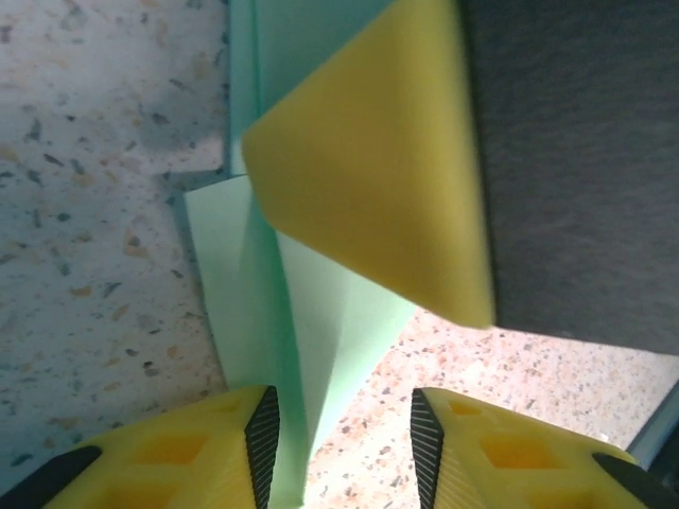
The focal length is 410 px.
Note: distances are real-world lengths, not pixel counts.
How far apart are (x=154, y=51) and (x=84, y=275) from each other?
4.2cm

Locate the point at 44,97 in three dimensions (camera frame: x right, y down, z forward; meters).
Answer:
(-0.048, -0.025, 0.066)

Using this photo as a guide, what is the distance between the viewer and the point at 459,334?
0.461 feet

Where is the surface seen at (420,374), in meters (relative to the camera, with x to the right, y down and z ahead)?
(0.026, 0.039, 0.131)

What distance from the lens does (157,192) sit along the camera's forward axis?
0.257 ft

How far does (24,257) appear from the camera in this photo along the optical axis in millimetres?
68

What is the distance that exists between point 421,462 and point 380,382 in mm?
38

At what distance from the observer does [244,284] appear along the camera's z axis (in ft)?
0.30

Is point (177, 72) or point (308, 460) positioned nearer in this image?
point (177, 72)

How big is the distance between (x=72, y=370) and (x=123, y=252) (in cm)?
2.3

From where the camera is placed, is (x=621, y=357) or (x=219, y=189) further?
(x=621, y=357)

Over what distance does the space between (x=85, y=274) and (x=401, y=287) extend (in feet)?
0.19

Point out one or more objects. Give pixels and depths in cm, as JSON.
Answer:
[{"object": "folded paper", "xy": [265, 286], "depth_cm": 9.4}]

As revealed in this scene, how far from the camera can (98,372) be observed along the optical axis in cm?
7.7

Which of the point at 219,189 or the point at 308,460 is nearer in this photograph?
the point at 219,189

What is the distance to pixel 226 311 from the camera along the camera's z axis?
0.295 feet

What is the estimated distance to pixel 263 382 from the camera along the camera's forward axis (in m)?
0.10

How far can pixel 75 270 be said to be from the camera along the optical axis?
72 mm
